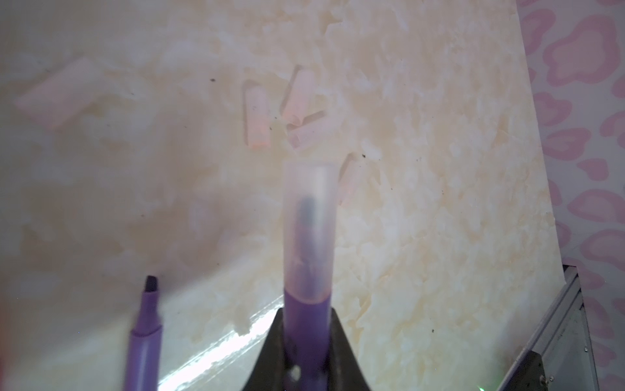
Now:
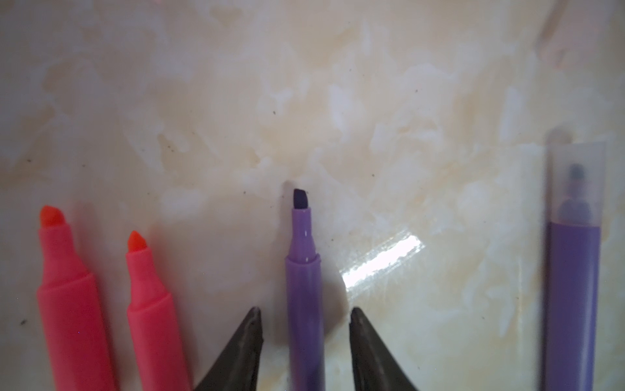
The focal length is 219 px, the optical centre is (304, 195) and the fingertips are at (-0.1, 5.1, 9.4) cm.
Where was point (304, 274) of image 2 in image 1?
[143, 345]
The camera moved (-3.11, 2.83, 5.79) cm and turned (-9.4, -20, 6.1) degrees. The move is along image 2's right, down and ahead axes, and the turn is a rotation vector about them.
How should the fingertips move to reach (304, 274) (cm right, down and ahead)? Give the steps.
In image 1: (143, 345)
Lens distortion: small
Without the rotation = (143, 345) rotated by (9.4, 20, -6.1) degrees = (259, 289)
Parallax in x = 259 - 304 = -45 px
Pixels from centre = 259 - 304 = -45 px
Depth = (focal length * move right - pixels from centre * move ahead) / parallax = (219 * (-3.11) - (-45) * 5.79) / (-45) = (-681.09 - (-260.55)) / (-45) = -420.54 / (-45) = 9.3 cm
Right of the camera: about 0.0 cm
Down from the camera: about 3.2 cm
Offset = (right, down, depth) - fingertips = (0.0, 3.2, 9.3) - (-0.1, 5.1, 9.4) = (0.1, -1.9, -0.1) cm
Between the fingers? maybe
